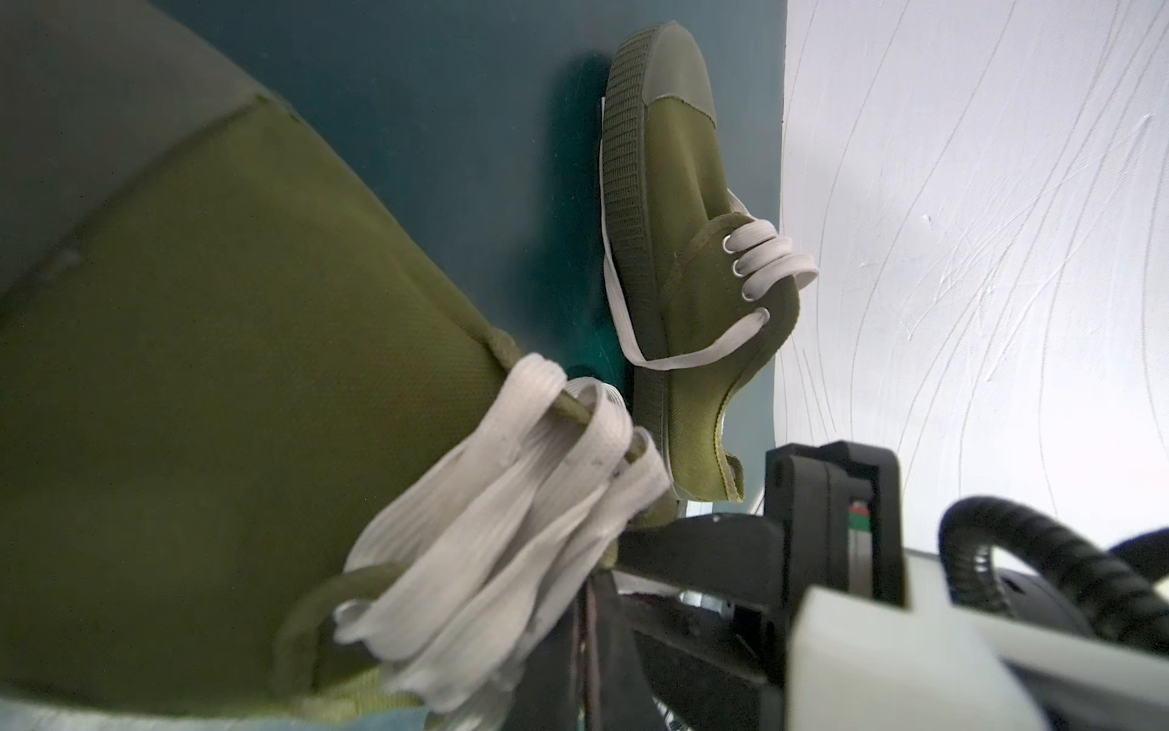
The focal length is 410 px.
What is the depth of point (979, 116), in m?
0.436
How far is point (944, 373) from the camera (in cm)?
50.8
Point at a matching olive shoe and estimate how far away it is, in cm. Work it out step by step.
Position in the image: (683, 254)
Opposite edges: (605, 283), (789, 243)
Apparent span = √((789 - 605)² + (283 - 243)²) = 188 px
Actual span ≈ 9.2 cm
Depth = focal length · actual span / apparent span = 410 · 9.2 / 188 = 20.1 cm
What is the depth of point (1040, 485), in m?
0.480
